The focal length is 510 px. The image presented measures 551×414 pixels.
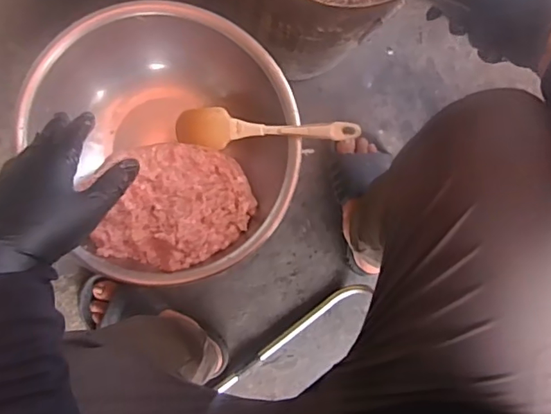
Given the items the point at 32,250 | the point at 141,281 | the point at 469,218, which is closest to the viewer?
the point at 32,250

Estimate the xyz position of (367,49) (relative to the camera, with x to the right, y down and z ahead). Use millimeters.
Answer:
(174, -298, 965)

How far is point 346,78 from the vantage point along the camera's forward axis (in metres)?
0.96

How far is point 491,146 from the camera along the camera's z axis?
1.435 ft

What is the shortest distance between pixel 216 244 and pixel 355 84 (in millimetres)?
514

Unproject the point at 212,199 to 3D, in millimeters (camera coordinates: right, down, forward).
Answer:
(-73, -9, 591)

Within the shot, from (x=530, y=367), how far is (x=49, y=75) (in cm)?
56.5

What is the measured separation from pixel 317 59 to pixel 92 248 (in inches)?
18.26

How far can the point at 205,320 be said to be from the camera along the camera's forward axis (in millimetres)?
917

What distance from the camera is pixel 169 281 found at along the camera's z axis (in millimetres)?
571

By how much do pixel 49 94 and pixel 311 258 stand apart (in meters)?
0.55

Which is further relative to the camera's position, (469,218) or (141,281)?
(141,281)

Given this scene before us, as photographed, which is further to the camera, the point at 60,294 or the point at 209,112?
the point at 60,294

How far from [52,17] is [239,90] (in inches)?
18.17

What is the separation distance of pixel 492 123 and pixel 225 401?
36.8 cm

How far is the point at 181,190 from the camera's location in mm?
593

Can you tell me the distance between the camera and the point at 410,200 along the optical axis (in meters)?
0.49

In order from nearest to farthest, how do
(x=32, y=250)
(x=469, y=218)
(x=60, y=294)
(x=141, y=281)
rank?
(x=32, y=250) → (x=469, y=218) → (x=141, y=281) → (x=60, y=294)

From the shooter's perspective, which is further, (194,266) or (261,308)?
(261,308)

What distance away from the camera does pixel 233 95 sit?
591 millimetres

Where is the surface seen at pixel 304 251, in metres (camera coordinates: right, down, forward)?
(0.054, 0.083, 0.945)

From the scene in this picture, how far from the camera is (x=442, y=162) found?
18.38 inches

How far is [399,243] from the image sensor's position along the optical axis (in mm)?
506
